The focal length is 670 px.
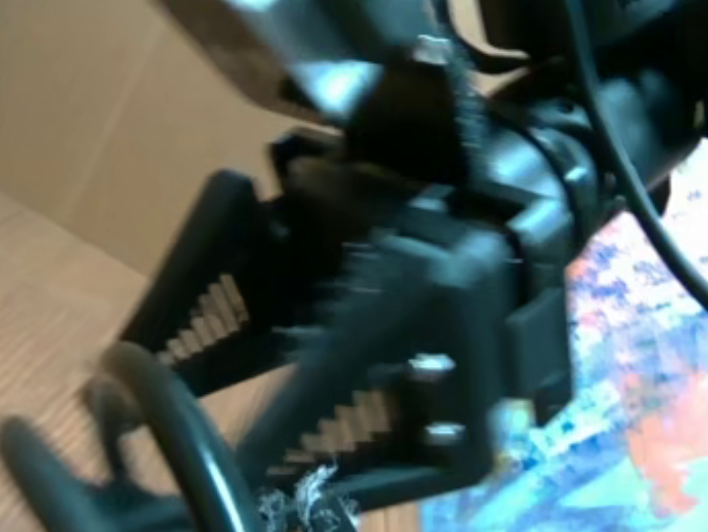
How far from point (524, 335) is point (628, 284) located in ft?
2.706

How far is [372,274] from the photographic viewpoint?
143mm

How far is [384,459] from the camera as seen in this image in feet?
0.511

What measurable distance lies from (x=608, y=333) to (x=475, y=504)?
0.331 meters

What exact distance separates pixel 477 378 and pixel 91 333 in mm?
666

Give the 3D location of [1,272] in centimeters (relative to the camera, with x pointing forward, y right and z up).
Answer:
(72.8, -40.1, -0.7)

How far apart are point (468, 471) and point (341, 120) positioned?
0.090 m

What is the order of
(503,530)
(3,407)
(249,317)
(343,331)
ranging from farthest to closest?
(503,530)
(3,407)
(249,317)
(343,331)

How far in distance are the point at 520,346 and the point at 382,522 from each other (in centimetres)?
64.9

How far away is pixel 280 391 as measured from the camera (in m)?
0.137

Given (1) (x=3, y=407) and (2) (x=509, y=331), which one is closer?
(2) (x=509, y=331)

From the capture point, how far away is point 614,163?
0.197 metres

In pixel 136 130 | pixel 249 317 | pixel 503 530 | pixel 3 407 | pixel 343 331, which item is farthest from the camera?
pixel 503 530

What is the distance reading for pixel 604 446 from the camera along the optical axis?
0.989 m

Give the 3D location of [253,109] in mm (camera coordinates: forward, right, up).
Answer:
(842, -128, 197)

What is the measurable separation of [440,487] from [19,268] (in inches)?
28.58

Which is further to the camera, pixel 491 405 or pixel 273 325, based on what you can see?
pixel 273 325

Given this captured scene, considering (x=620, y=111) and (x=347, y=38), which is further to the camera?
(x=620, y=111)

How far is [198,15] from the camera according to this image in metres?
0.145

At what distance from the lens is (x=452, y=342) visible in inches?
5.58

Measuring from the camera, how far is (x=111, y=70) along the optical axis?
83.6cm

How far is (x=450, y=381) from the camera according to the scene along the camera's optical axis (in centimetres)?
14.6

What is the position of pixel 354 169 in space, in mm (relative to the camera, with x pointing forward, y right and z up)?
(182, 0, 26)
